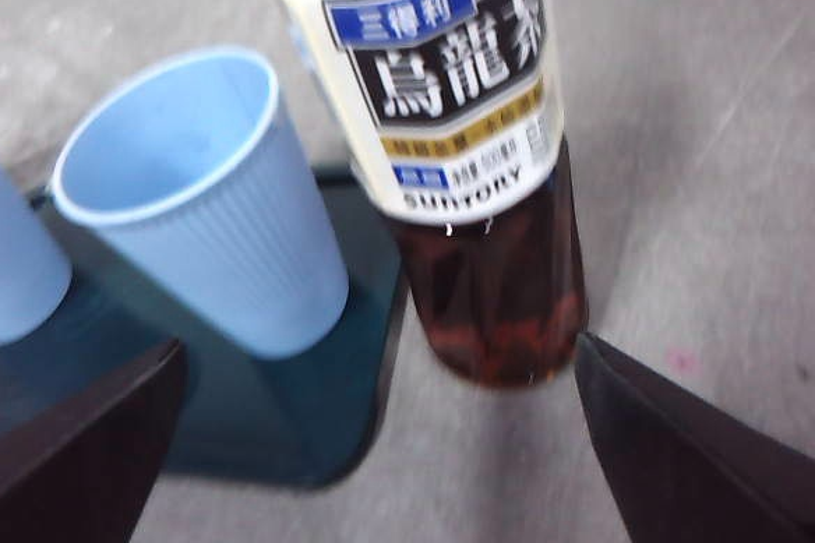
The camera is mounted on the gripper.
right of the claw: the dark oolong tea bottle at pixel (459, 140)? yes
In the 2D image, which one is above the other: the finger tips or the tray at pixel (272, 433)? the finger tips
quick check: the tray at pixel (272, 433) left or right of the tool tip left
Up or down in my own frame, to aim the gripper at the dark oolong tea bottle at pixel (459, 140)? up
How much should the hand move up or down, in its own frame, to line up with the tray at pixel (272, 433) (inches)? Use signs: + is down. 3.9
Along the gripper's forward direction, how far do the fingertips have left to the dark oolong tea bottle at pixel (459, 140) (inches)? 2.1
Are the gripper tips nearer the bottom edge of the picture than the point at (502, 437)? no
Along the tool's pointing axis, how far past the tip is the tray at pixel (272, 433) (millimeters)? 93
